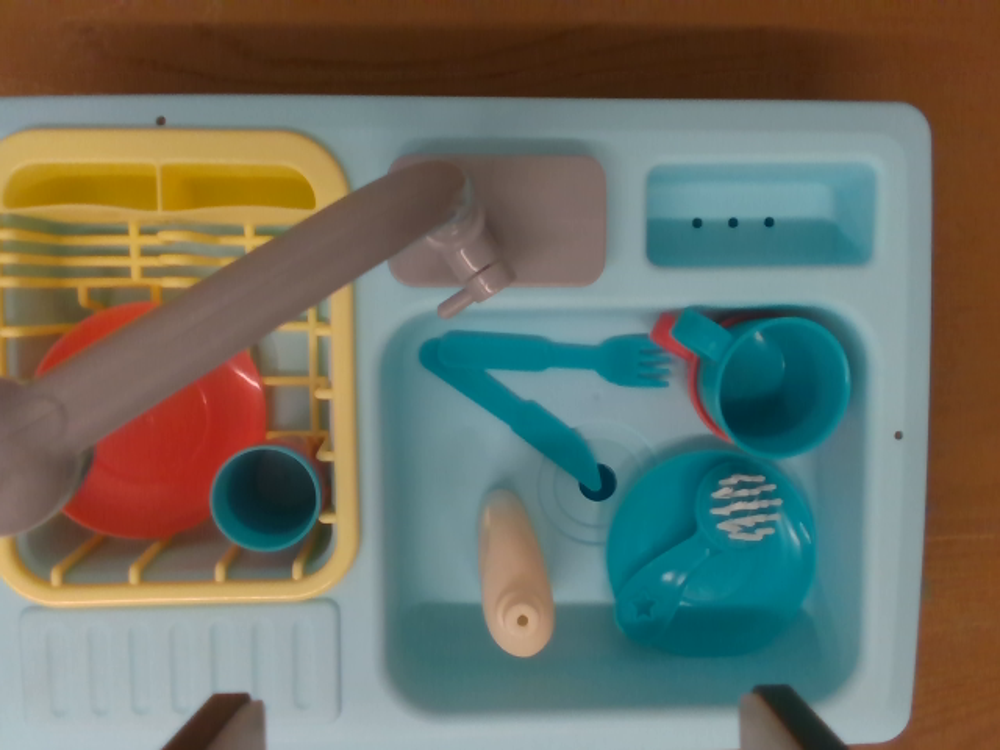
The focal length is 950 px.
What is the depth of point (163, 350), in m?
0.202
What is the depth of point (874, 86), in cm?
48.5
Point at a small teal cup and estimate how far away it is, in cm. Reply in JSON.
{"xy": [772, 383], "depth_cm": 43.1}
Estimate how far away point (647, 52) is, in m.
0.478
